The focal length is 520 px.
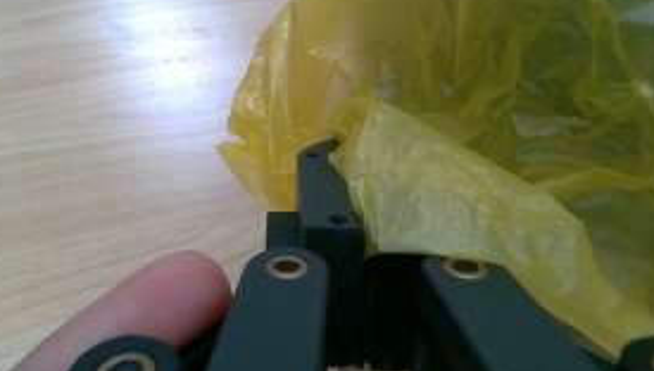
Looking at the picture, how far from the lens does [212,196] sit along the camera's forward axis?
0.243m

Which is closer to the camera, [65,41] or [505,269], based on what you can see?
[505,269]

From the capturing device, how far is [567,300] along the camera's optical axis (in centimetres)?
8.2

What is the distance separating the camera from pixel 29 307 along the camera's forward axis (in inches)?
7.49

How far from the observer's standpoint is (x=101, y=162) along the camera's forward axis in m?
0.247

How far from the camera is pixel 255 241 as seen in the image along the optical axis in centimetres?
22.8

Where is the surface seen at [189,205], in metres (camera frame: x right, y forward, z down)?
(-0.064, 0.236, 0.009)

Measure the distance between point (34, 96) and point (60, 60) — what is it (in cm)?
3.8

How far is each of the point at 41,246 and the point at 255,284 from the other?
17.9cm

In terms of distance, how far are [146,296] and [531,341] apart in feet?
0.161

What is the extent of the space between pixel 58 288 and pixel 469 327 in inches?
7.23

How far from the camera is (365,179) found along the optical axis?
0.090 metres

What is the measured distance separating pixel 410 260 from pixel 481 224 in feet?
0.041

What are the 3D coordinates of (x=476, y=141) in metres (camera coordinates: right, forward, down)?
(0.033, 0.116, -0.010)

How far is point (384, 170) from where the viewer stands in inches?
3.58

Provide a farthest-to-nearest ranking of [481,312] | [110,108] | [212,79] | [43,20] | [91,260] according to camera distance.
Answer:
[43,20] → [212,79] → [110,108] → [91,260] → [481,312]

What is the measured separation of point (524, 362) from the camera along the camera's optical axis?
56mm

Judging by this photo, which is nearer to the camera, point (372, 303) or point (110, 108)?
point (372, 303)

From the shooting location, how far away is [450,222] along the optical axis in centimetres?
8.2

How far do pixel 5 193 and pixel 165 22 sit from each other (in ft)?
0.568

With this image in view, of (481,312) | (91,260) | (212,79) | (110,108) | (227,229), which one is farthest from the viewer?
(212,79)

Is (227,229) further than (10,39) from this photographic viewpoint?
No

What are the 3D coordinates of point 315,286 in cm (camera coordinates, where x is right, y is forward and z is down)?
(-0.2, 6.8, 1.3)
